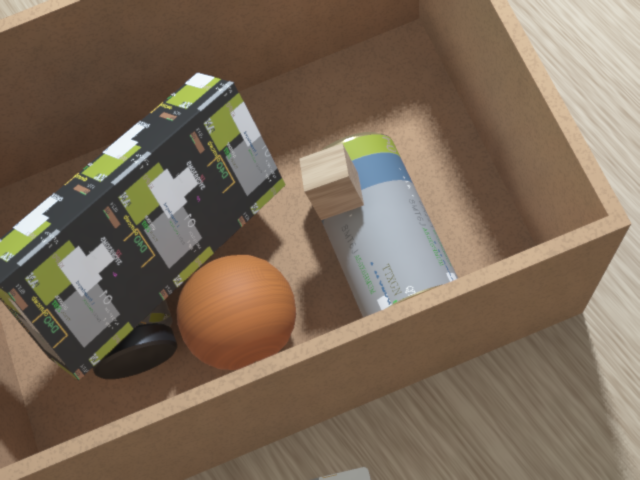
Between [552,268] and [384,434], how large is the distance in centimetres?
18.6

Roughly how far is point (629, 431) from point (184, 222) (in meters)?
0.312

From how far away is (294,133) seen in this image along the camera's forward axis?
0.723 m

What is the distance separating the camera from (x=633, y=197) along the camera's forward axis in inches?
26.88

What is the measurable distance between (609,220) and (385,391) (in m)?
0.206

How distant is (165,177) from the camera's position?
596 mm

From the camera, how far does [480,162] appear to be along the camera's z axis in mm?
700

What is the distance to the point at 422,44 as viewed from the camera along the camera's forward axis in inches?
28.99

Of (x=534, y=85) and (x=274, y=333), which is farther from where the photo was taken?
(x=274, y=333)

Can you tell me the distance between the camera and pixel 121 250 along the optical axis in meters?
0.589

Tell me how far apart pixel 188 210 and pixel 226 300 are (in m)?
0.061

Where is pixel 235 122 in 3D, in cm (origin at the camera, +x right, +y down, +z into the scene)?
(-5.3, -7.4, 62.0)

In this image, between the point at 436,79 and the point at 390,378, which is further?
the point at 436,79

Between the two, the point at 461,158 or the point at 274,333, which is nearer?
the point at 274,333

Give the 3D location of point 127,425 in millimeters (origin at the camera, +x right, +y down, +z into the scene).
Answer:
(-96, 92, 493)

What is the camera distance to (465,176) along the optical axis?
2.289 ft

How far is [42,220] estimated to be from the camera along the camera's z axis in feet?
1.880
